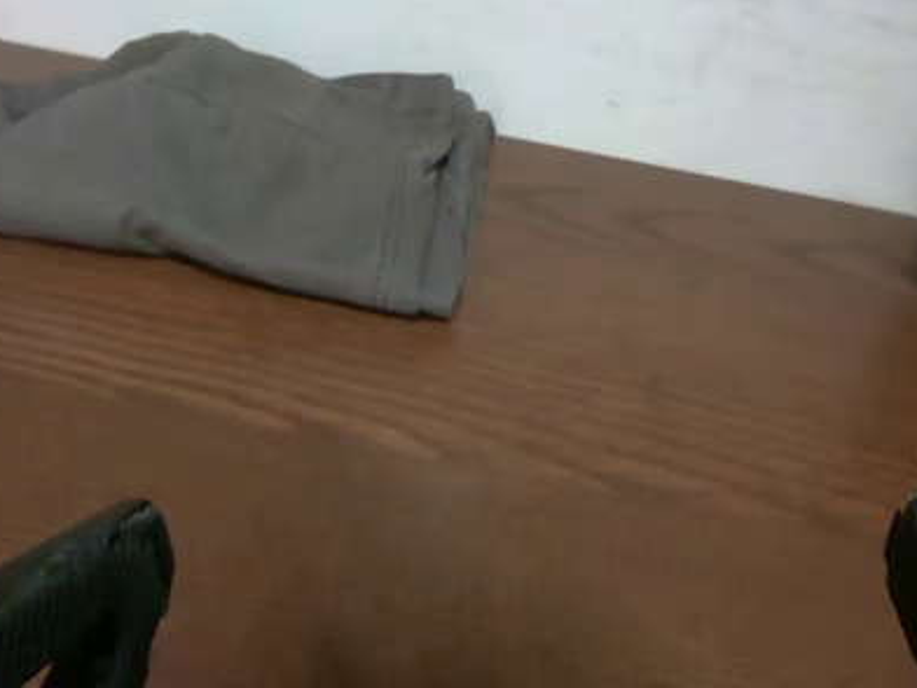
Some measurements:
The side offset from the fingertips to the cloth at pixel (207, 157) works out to 18.3 cm left.
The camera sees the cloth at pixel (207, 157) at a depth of 42.5 cm.
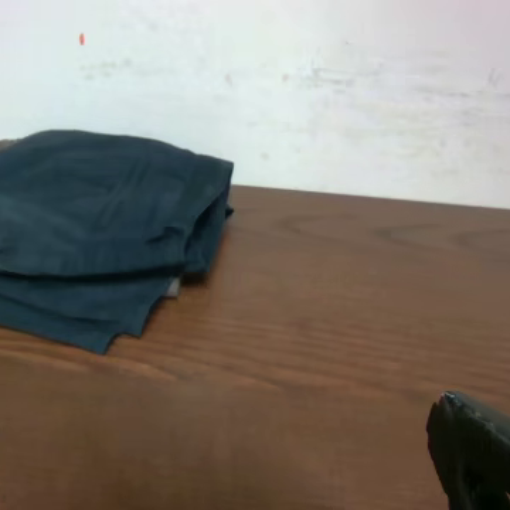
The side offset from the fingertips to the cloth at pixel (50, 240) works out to 12.9 cm left.
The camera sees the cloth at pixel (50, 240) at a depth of 36.4 cm.
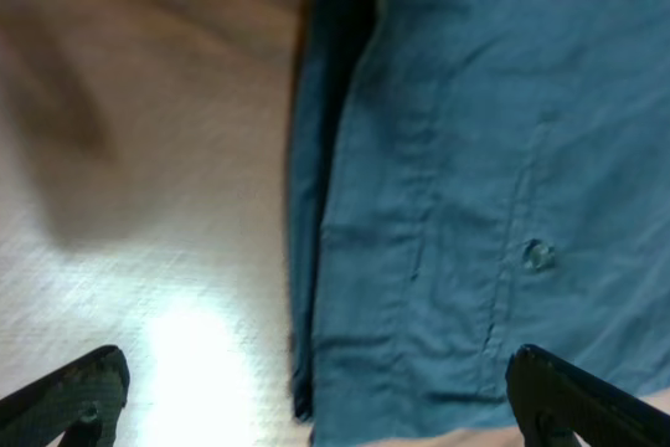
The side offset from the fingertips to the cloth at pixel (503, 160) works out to 9.0 cm right.
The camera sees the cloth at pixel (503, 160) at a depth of 19.7 cm.
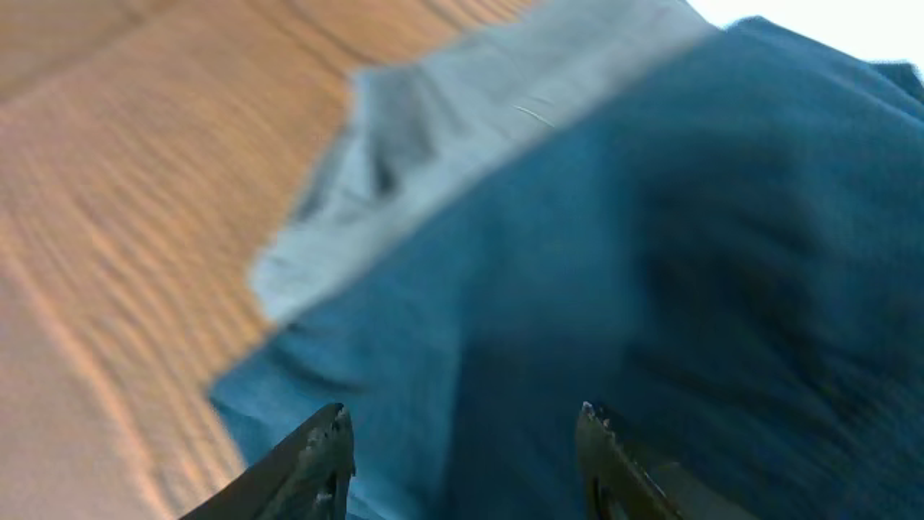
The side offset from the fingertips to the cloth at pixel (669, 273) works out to 7.7 cm right.
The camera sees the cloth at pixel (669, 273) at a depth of 17.5 cm.
